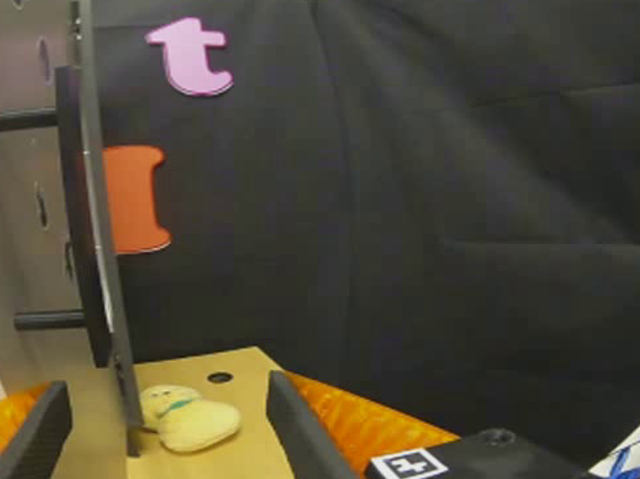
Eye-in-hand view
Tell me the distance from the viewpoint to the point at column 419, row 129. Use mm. 1111 mm
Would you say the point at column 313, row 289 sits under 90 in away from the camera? Yes
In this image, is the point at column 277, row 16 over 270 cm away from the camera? No
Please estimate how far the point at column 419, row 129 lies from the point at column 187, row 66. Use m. 0.655 m
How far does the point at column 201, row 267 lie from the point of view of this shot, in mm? 1123 mm
